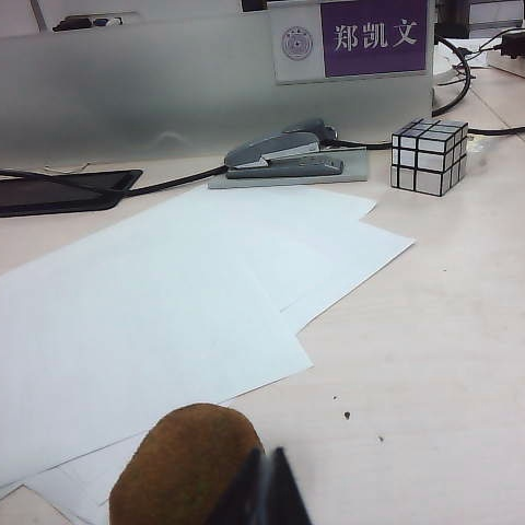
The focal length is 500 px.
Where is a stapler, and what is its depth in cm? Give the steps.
Location: (295, 155)
Endpoints: (227, 155), (357, 148)
Size in the image = √((357 − 227)² + (155 − 148)²) = 130 px
Actual size ≈ 15.8 cm
Distance = focal length × actual size / size in the image = 500 × 15.8 / 130 = 60.8 cm
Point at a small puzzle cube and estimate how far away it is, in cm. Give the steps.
Location: (429, 148)
Endpoints: (393, 155), (466, 158)
Size in the image = √((466 − 393)² + (158 − 155)²) = 73 px
Actual size ≈ 7.6 cm
Distance = focal length × actual size / size in the image = 500 × 7.6 / 73 = 52.1 cm
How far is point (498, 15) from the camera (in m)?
3.299
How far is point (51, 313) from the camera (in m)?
0.384
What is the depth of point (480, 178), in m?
0.518
